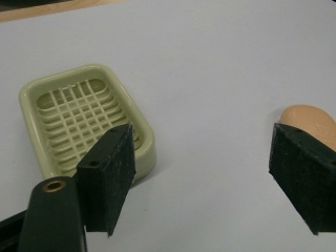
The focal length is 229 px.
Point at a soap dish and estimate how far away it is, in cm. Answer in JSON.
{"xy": [84, 123], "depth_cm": 20.2}
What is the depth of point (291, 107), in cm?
23.6
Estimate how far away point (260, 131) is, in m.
0.23
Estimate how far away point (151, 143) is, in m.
0.18
